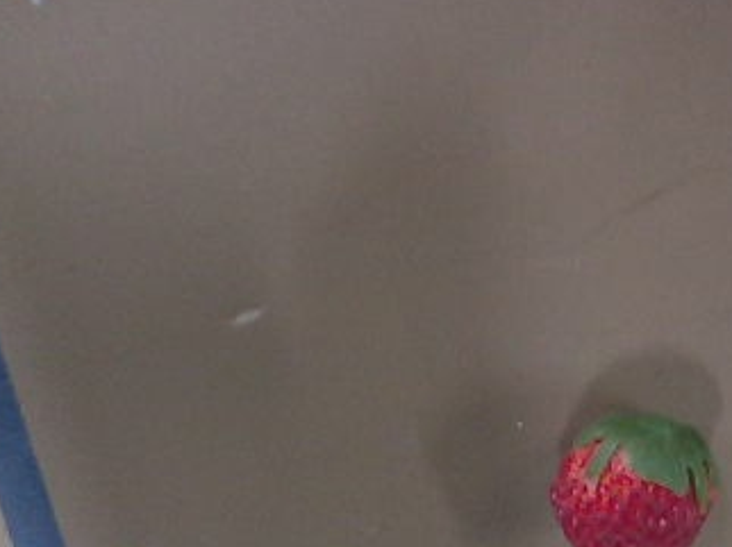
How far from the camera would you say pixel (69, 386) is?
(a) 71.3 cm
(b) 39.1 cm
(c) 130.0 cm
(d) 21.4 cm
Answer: d
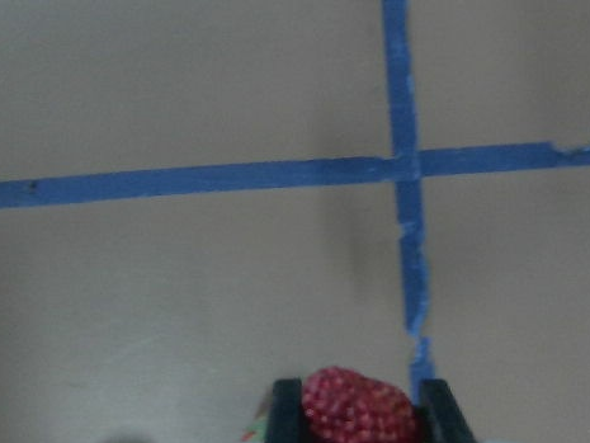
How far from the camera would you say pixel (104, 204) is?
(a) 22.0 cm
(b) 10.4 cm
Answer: a
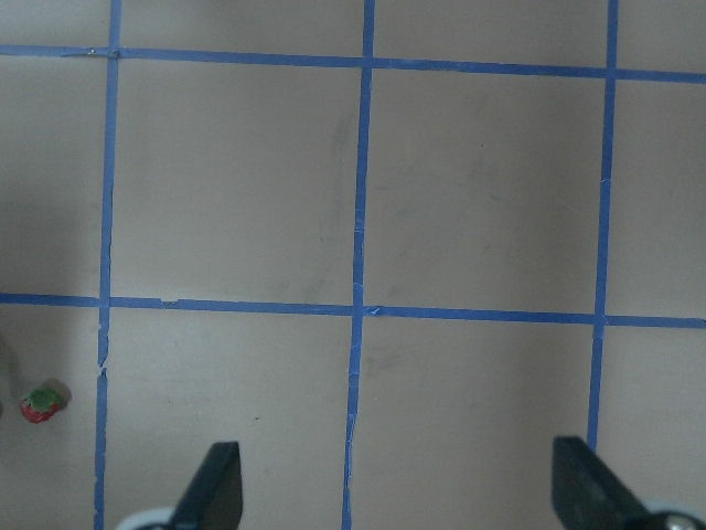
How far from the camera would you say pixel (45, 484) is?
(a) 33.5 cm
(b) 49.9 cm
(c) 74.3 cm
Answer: b
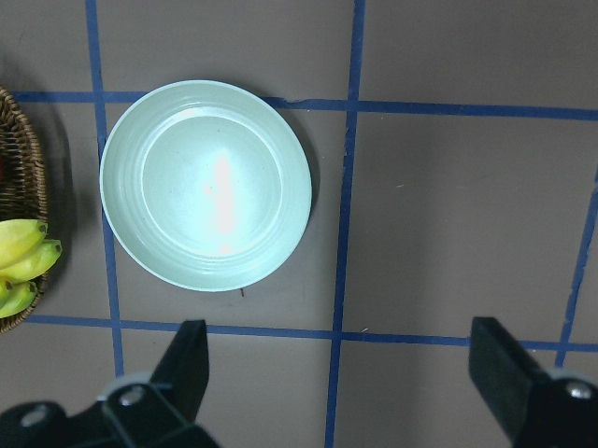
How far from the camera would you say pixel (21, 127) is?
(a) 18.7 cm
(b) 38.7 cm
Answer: b
